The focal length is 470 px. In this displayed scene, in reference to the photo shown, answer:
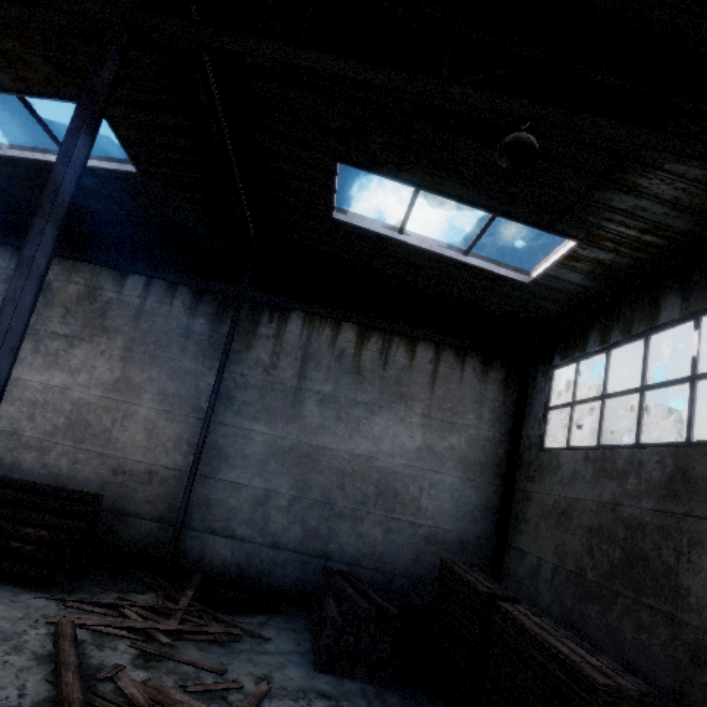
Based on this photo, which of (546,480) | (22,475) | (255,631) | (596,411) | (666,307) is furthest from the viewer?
(596,411)

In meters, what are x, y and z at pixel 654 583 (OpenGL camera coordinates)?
(4.31, -3.31, -6.76)

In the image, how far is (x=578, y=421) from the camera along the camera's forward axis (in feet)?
101

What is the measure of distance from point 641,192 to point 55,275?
43.4 ft

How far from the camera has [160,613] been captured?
28.7 feet

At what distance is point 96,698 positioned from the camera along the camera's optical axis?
561 cm

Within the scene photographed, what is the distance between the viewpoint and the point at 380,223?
33.2 ft

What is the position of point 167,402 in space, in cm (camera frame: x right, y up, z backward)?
(-480, -128, -1188)

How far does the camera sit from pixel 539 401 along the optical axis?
11817 mm

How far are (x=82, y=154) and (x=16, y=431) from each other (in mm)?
9831

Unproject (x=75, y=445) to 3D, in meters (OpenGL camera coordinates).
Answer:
(-6.98, -2.31, -11.45)

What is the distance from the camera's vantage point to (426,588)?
1143cm

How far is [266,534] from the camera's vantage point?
11382 millimetres

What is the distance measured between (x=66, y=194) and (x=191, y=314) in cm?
825

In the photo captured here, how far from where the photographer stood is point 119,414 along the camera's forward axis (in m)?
11.7

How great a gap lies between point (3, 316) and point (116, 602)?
7013 mm

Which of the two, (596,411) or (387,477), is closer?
(387,477)

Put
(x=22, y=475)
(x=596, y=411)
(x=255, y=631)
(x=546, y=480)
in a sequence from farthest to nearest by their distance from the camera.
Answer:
(x=596, y=411) > (x=22, y=475) > (x=546, y=480) > (x=255, y=631)

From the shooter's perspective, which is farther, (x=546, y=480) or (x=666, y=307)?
(x=546, y=480)

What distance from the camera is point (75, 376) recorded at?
11815 millimetres

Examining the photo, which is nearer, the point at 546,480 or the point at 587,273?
the point at 587,273

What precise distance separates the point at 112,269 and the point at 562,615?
13.2 m

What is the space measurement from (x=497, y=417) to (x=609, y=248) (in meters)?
5.57
